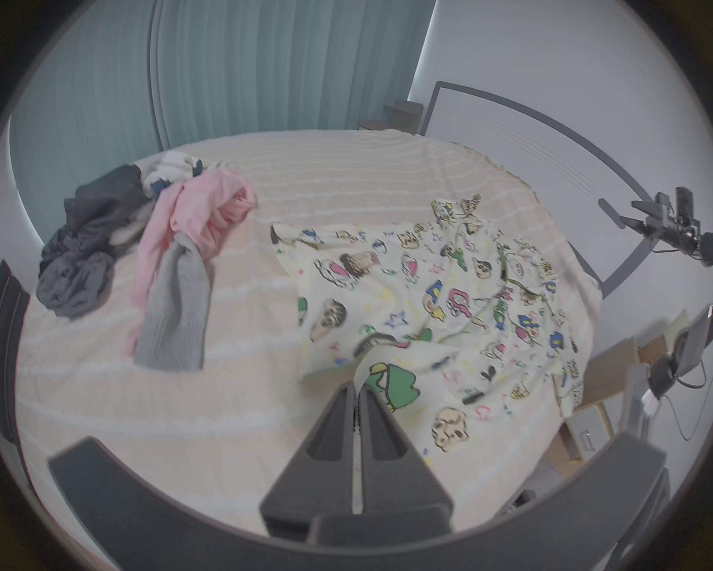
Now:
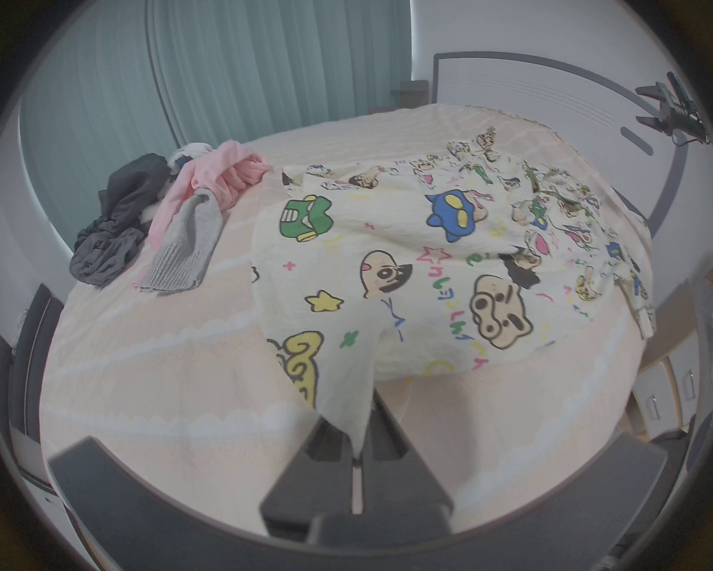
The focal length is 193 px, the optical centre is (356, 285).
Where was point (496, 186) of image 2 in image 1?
[470, 273]
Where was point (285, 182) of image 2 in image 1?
[274, 239]
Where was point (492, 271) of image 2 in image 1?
[449, 385]
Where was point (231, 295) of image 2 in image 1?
[239, 390]
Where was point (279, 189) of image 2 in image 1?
[266, 245]
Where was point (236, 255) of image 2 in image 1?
[233, 341]
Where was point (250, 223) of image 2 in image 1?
[241, 296]
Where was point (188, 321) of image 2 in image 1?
[198, 410]
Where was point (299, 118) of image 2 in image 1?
[287, 119]
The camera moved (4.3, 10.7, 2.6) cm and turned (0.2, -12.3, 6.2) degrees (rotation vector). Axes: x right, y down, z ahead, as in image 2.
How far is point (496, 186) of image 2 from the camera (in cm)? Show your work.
In image 1: (470, 273)
Lens distortion: too large to triangulate
Depth ≈ 23.6 cm
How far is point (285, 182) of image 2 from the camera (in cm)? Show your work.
In image 1: (274, 239)
Lens distortion: too large to triangulate
Depth ≈ 26.9 cm
